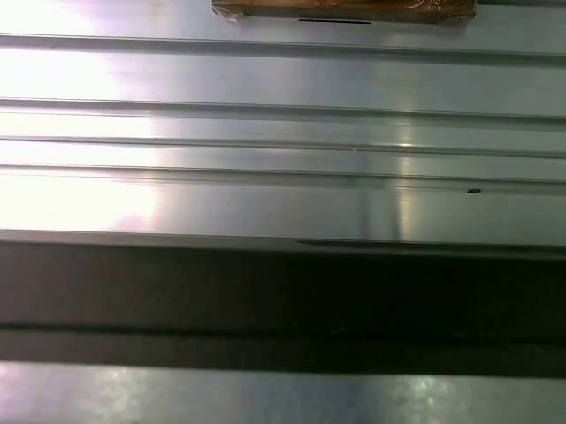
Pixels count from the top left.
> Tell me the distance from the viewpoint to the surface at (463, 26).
Roughly 21.3 cm.
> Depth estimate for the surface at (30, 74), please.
Close to 21.2 cm.
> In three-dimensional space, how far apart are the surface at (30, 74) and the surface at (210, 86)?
It's about 11.0 cm.
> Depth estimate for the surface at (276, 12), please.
About 21.0 cm.
